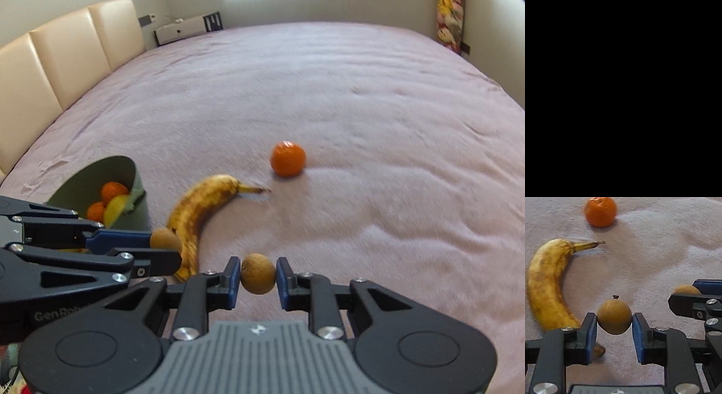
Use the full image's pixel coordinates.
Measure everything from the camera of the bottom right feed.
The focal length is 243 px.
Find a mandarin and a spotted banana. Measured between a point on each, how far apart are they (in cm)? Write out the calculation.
Mandarin: pixel (600, 210), depth ≈ 32.8 cm
Spotted banana: pixel (546, 285), depth ≈ 24.4 cm
Difference in the image plane ≈ 10.7 cm
Depth difference = 32.8 - 24.4 = 8.4 cm
Straight-line distance = sqrt(difference in the image plane^2 + depth difference^2) = sqrt(10.7^2 + 8.4^2) = 13.6 cm
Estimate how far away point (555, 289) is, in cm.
24.6
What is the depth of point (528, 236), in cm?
32.1
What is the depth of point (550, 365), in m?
0.076
